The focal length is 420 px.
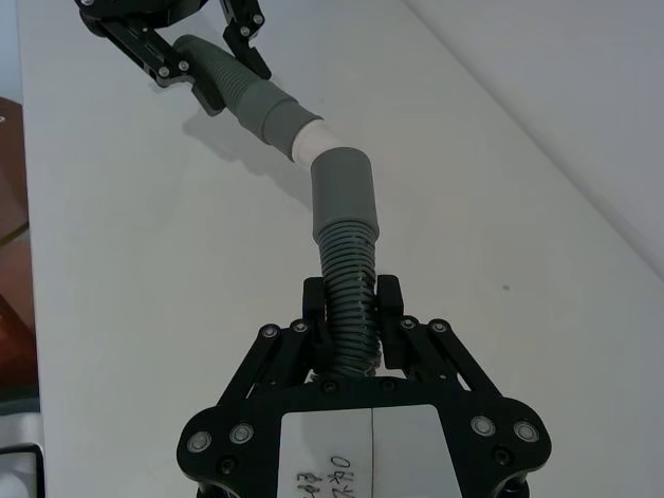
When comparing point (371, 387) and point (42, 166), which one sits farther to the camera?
point (42, 166)

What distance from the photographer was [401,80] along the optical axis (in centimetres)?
43.0

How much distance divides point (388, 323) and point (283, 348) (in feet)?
0.130

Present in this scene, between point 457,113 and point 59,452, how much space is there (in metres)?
0.409

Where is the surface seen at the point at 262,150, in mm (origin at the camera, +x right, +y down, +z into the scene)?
(-59, -84, 353)

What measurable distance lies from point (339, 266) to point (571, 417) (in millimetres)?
199

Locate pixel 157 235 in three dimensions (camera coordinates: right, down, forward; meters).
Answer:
(-0.126, -0.010, 0.299)

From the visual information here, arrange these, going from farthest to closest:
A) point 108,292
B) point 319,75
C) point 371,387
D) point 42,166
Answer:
point 319,75 → point 42,166 → point 108,292 → point 371,387

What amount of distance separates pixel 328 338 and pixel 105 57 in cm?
39.6

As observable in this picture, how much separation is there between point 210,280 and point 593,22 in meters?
0.384

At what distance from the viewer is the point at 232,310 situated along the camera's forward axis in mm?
273

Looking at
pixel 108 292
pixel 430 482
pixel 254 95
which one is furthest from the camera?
pixel 108 292

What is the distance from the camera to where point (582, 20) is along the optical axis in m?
0.360

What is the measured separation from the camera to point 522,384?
0.871 feet

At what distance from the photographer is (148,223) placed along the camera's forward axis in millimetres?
303

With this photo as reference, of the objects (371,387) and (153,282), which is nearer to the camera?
(371,387)

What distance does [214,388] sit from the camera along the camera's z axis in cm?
24.6

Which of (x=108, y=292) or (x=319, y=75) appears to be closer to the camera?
(x=108, y=292)

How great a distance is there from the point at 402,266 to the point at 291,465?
0.221 meters

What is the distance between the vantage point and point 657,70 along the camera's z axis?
1.064 feet

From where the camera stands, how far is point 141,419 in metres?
0.233

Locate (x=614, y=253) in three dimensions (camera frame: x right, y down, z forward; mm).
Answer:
(230, 3, 333)

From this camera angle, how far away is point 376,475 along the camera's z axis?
0.306 ft
